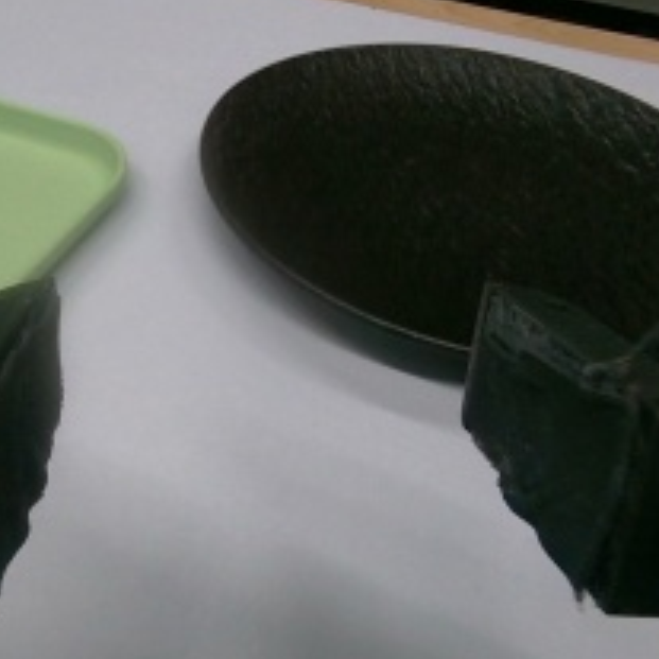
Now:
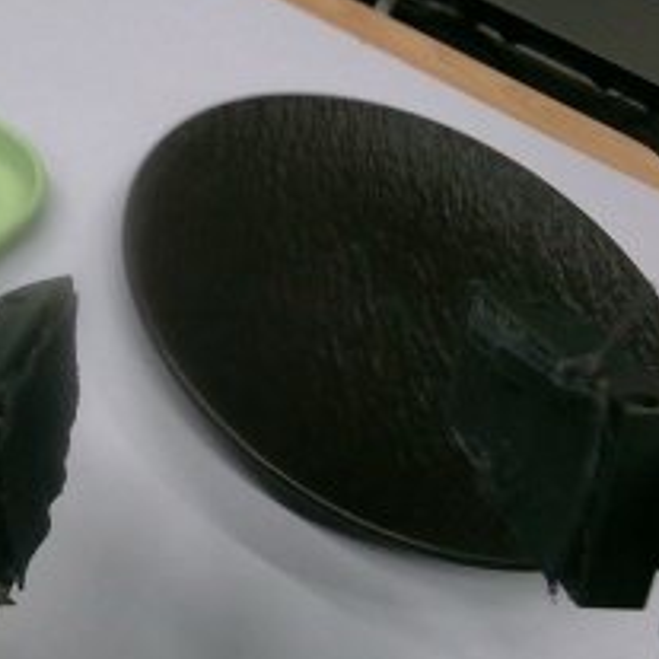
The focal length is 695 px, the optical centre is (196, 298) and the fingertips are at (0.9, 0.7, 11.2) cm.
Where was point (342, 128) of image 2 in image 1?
[373, 71]
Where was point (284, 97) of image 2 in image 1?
[315, 53]
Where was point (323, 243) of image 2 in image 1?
[379, 163]
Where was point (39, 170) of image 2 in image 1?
[119, 152]
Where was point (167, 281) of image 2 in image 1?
[251, 207]
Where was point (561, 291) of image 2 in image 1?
[615, 159]
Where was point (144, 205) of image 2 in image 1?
[216, 154]
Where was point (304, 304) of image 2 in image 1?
[374, 210]
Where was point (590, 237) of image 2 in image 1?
[631, 109]
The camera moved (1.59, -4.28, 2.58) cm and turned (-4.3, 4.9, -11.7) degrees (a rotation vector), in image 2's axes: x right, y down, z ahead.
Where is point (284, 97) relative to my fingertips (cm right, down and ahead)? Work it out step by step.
Match in image 1: (315, 53)
Lens distortion: small
Corrected for the turn = (315, 53) rotated by (4.3, -4.9, 11.7) degrees = (310, 21)
Disparity in y = 21 − 97 = -76 px
Pixels from centre = 21 − 298 = -277 px
Depth = (focal length × move down − pixels from centre × move ahead) ÷ disparity = (695 × (-4.28) − (-277) × 2.58) ÷ (-76) = (-2974.6 − (-714.66)) ÷ (-76) = -2259.94 ÷ (-76) = 29.7 cm
Right of the camera = (x − centre x) × depth ÷ focal length = (284 − 196) × 29.7 ÷ 695 = 3.8 cm
Down from the camera = (y − centre y) × depth ÷ focal length = (97 − 298) × 29.7 ÷ 695 = -8.6 cm
Offset = (right, down, depth) − fingertips = (3.8, -8.6, 29.7) − (0.9, 0.7, 11.2) = (2.9, -9.3, 18.5) cm
Between the fingers? no
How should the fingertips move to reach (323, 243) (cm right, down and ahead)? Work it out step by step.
Match in image 1: (379, 163)
Lens distortion: small
Corrected for the turn = (379, 163) rotated by (4.3, -4.9, 11.7) degrees = (348, 146)
Disparity in y = 146 − 243 = -97 px
Pixels from centre = 146 − 298 = -152 px
Depth = (focal length × move down − pixels from centre × move ahead) ÷ disparity = (695 × (-4.28) − (-152) × 2.58) ÷ (-97) = (-2974.6 − (-392.16)) ÷ (-97) = -2582.44 ÷ (-97) = 26.6 cm
Right of the camera = (x − centre x) × depth ÷ focal length = (323 − 196) × 26.6 ÷ 695 = 4.9 cm
Down from the camera = (y − centre y) × depth ÷ focal length = (243 − 298) × 26.6 ÷ 695 = -2.1 cm
Offset = (right, down, depth) − fingertips = (4.9, -2.1, 26.6) − (0.9, 0.7, 11.2) = (4.0, -2.8, 15.4) cm
Between the fingers? no
